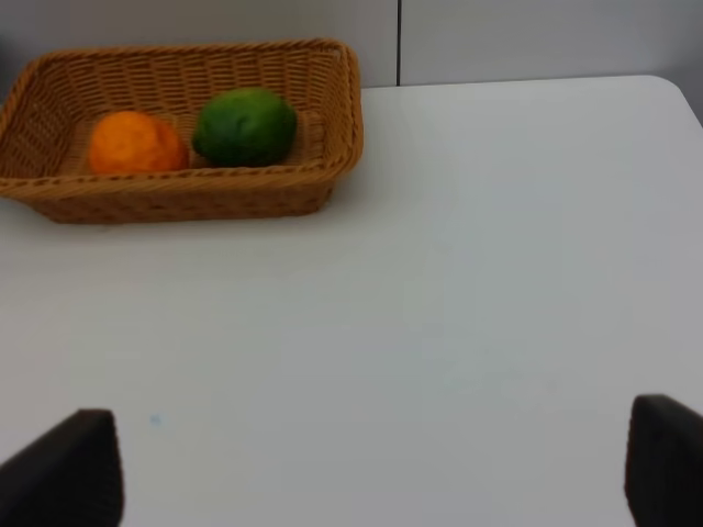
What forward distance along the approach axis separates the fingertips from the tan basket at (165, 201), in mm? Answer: 404 millimetres
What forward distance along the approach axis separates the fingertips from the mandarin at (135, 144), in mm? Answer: 408 millimetres
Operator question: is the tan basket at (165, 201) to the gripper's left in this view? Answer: yes
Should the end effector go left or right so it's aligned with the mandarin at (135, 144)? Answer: left
